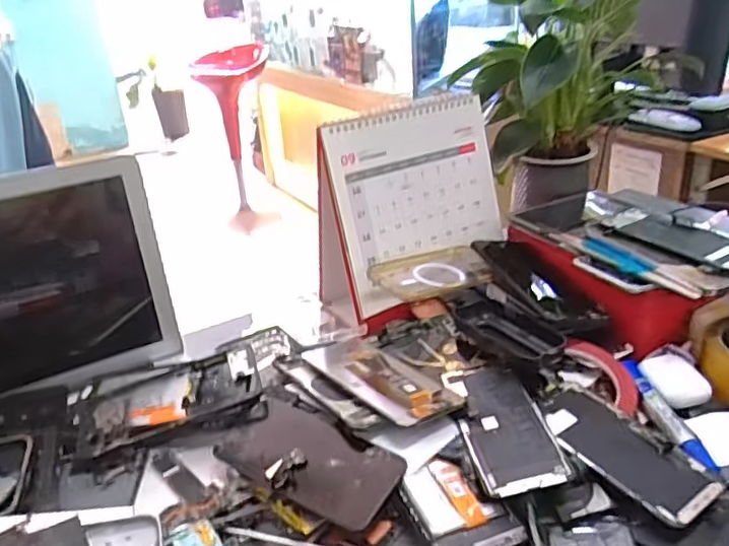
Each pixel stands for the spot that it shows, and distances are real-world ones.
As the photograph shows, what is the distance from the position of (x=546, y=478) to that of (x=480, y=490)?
0.158 ft

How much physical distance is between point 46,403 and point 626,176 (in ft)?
4.429

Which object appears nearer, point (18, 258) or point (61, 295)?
point (61, 295)

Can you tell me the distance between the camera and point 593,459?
0.466m

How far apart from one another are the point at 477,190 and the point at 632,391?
281 millimetres

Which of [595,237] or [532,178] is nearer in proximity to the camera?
[595,237]

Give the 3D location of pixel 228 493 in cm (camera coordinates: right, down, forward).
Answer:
(-10.3, 16.8, 46.9)

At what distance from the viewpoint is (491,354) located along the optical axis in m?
0.556

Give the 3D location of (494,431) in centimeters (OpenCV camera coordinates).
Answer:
(10.3, 12.6, 48.9)

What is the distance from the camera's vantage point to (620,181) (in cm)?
150.0

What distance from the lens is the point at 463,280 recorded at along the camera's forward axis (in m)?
0.640

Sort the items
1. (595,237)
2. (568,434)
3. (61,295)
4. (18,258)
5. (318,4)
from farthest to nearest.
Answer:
(318,4)
(18,258)
(61,295)
(595,237)
(568,434)

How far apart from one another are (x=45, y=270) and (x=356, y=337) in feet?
1.860

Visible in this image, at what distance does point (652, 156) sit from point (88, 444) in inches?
52.61

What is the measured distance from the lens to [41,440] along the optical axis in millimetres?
519

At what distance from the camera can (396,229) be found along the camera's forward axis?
2.187ft

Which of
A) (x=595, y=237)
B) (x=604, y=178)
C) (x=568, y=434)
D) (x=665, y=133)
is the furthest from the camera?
(x=604, y=178)

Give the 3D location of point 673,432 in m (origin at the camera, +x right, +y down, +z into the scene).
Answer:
(0.247, 0.128, 0.493)

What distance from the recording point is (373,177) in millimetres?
646

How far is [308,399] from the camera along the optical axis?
1.738ft

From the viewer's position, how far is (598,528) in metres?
0.438

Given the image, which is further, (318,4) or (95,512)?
(318,4)

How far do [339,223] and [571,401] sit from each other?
278 millimetres
